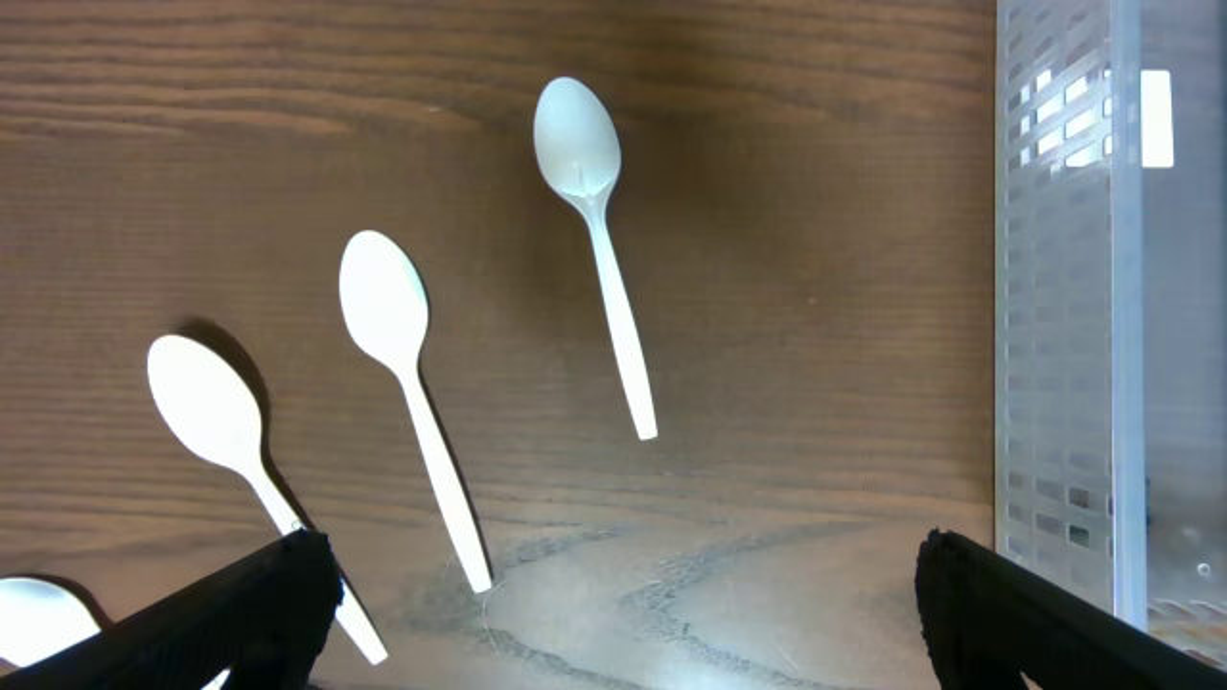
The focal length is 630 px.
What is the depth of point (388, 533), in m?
0.275
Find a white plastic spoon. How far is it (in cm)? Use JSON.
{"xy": [202, 393], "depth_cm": 27.0}
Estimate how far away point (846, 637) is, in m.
0.270
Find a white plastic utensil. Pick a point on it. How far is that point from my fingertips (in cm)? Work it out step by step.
Where the fingertips would meet: pixel (611, 567), depth ~ 9.5 cm
White plastic utensil: pixel (386, 307), depth ~ 27.9 cm
Ahead = object depth - fingertip depth = 27.9 - 9.5 = 18.4 cm
Right of the fingertips ~ -10.3 cm
Down from the fingertips ~ -5.1 cm
Total distance = sqrt(ahead**2 + right**2 + down**2) = sqrt(18.4**2 + (-10.3)**2 + (-5.1)**2) = 21.7 cm
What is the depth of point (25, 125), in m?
0.288
